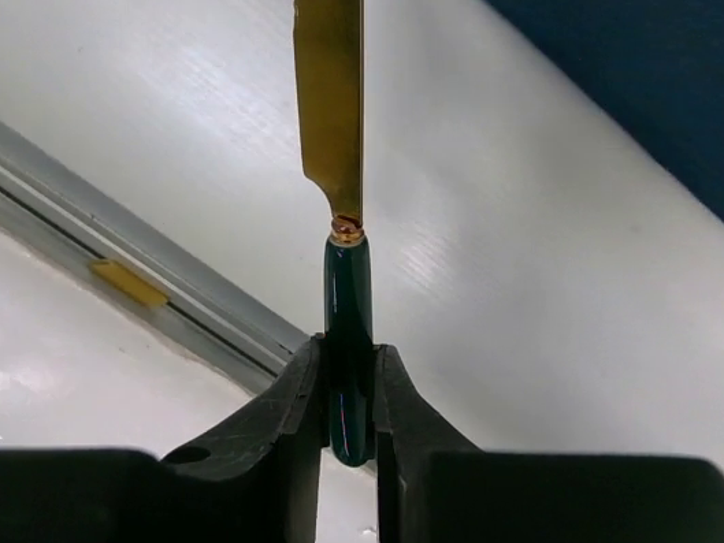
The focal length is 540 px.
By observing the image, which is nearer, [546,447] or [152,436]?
[546,447]

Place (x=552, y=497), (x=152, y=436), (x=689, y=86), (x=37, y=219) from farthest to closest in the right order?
(x=152, y=436) > (x=37, y=219) > (x=689, y=86) > (x=552, y=497)

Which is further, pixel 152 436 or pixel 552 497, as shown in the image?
pixel 152 436

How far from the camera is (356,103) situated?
0.11 metres

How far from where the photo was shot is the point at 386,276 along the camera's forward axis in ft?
0.79

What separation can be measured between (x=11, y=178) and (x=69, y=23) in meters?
0.08

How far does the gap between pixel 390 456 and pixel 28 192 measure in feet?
0.81

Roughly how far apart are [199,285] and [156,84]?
0.09m

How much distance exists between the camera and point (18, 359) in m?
0.30

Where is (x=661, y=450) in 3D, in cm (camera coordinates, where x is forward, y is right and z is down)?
(26.5, 15.2, 9.1)

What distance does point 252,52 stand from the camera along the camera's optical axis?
205 mm

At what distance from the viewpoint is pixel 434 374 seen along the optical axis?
0.26 m

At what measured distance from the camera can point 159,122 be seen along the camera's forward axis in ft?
0.73

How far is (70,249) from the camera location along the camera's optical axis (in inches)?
10.45

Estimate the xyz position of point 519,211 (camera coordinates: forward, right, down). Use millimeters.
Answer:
(217, 64, -24)

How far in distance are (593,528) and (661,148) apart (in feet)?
0.65

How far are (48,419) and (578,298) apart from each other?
0.30 m

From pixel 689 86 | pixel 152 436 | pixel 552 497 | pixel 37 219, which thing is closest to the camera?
pixel 552 497

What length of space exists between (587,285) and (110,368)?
0.24 m

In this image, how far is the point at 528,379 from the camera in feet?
0.84

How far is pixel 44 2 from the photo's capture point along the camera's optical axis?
208mm

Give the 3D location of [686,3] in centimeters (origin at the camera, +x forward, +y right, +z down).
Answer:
(17.2, 10.5, -8.7)

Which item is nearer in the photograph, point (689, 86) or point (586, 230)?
point (689, 86)
